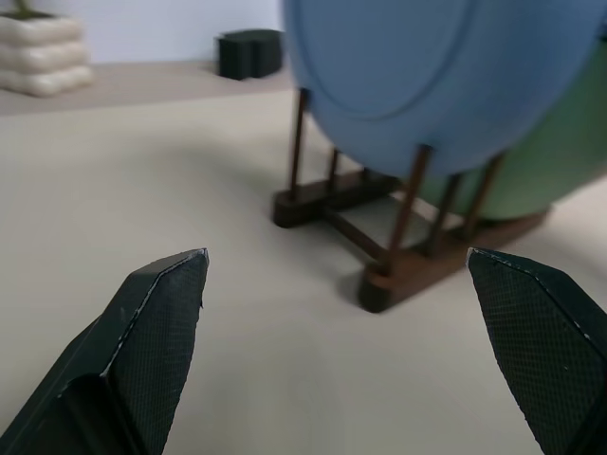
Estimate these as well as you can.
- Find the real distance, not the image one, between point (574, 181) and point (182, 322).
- 0.238m
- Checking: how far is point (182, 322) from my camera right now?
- 0.082m
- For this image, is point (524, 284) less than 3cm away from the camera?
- nope
